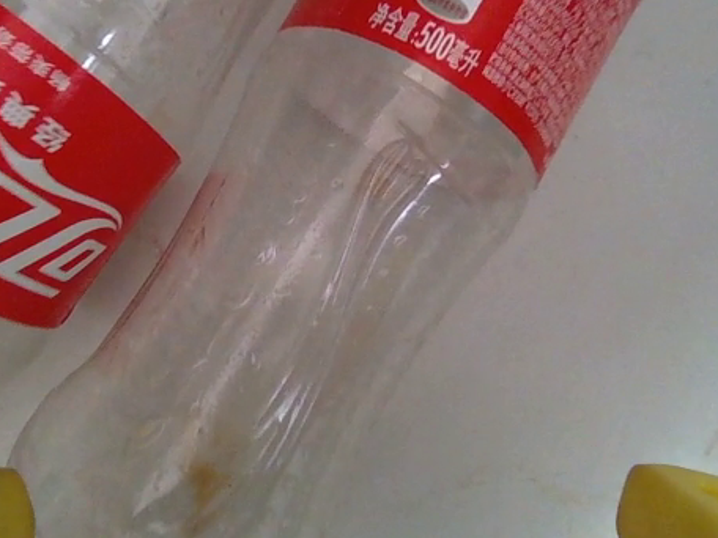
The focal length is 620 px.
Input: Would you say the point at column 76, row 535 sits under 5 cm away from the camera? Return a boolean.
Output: false
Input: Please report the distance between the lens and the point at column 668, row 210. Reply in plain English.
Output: In this image, the depth of the point at column 668, row 210 is roughly 16.8 cm.
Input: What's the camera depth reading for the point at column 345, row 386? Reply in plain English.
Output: The distance from the camera to the point at column 345, row 386 is 12.7 cm.
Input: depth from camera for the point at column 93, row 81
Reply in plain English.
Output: From where the picture was taken, the point at column 93, row 81 is about 10.3 cm away.
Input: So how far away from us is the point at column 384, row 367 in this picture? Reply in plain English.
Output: From the viewpoint of this photo, the point at column 384, row 367 is 15.7 cm away.
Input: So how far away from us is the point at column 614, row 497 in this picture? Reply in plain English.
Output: The range from the camera to the point at column 614, row 497 is 16.0 cm.
